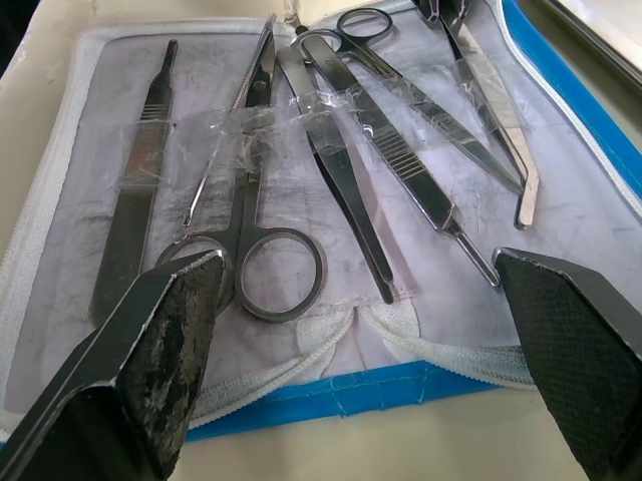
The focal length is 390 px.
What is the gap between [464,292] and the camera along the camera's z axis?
0.096 metres

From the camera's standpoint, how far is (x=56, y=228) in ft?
0.355

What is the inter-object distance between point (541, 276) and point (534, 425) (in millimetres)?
29

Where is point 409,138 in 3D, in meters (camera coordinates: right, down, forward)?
(0.027, -0.031, 0.123)

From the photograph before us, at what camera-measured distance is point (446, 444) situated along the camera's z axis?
77 mm

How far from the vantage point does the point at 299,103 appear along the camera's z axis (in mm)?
132

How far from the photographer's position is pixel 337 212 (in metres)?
0.111

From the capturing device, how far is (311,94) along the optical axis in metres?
0.134

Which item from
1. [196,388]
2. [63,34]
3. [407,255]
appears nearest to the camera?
[196,388]

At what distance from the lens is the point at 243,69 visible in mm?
148

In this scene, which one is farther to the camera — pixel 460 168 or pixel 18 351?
pixel 460 168

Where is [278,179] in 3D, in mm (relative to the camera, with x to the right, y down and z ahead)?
(-13, -17, 117)

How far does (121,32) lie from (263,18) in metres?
0.061

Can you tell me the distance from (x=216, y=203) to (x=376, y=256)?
0.048m

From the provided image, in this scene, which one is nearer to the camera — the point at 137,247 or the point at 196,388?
the point at 196,388

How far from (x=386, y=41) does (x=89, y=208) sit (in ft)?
0.407

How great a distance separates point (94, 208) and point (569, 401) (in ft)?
0.404

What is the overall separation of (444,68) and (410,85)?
0.066 feet

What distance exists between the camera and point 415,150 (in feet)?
0.393

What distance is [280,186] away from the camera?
0.380 ft

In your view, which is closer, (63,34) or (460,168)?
(460,168)

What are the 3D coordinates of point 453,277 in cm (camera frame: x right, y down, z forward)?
(3.3, 1.0, 9.8)

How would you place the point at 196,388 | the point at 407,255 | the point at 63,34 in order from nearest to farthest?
the point at 196,388 < the point at 407,255 < the point at 63,34
